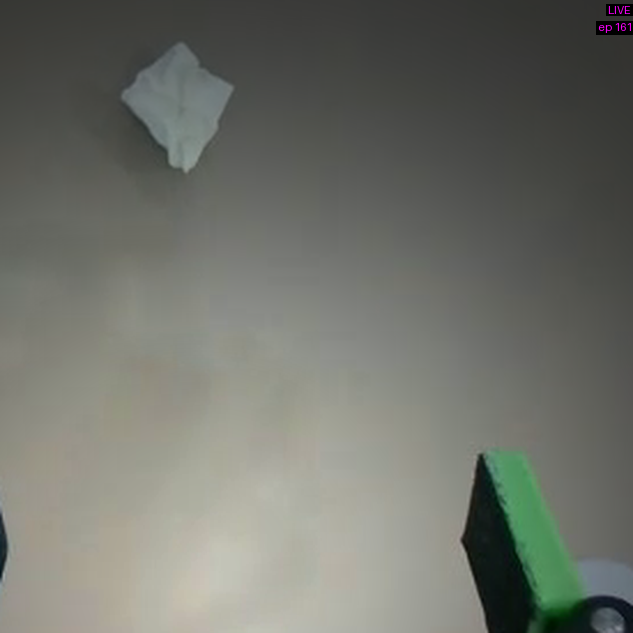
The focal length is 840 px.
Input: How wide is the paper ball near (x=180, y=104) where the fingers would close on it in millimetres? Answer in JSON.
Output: {"value_mm": 48}
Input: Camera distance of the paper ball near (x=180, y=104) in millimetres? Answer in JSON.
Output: {"value_mm": 407}
